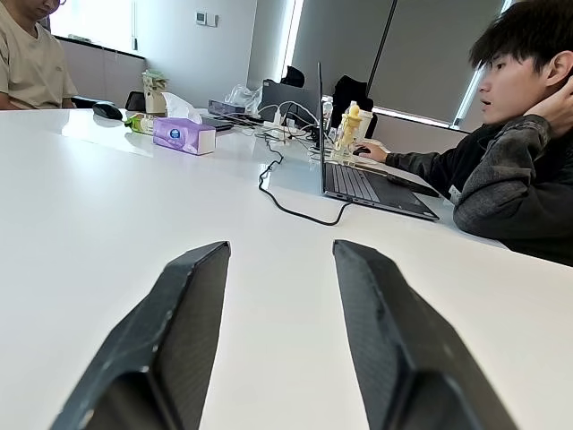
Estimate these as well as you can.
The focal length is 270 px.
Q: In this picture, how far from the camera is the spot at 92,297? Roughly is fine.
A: 9 inches.
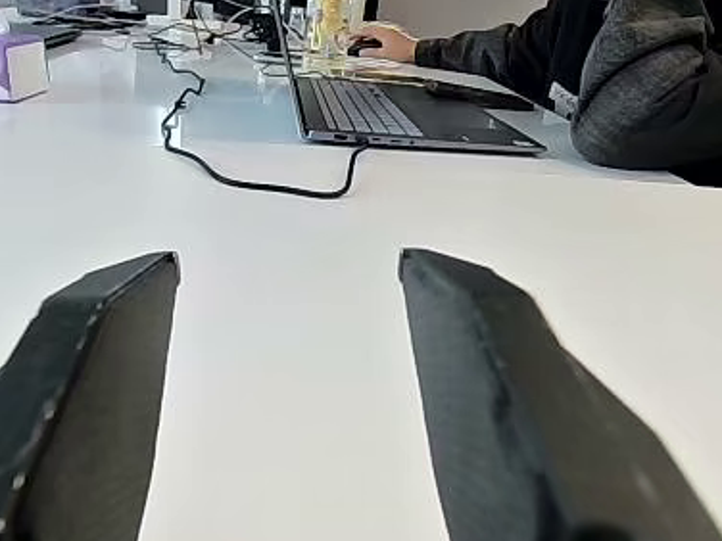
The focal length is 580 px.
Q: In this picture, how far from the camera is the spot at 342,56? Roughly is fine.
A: 45 inches.
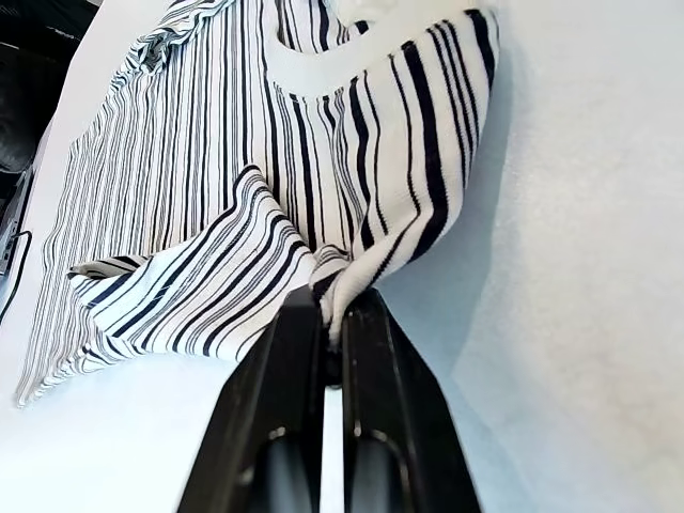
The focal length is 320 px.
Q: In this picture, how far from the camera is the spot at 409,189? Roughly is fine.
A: 4 inches.
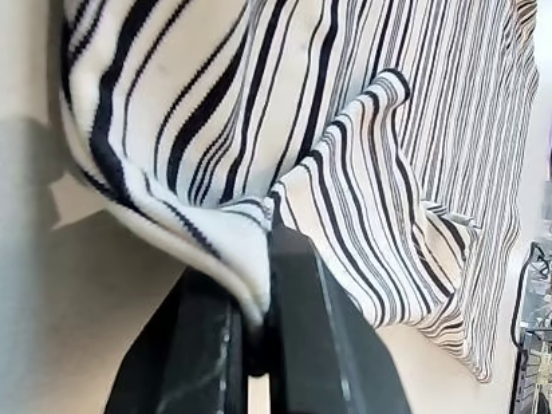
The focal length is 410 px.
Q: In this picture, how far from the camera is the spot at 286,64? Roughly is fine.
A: 4 inches.
